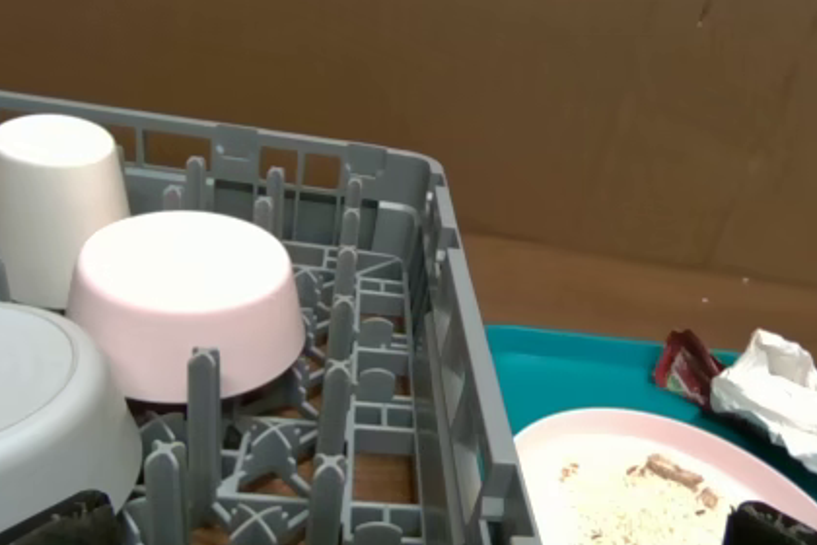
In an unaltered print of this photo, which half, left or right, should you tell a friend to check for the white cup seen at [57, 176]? left
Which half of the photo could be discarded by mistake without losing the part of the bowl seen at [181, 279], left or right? right
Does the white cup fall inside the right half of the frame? no
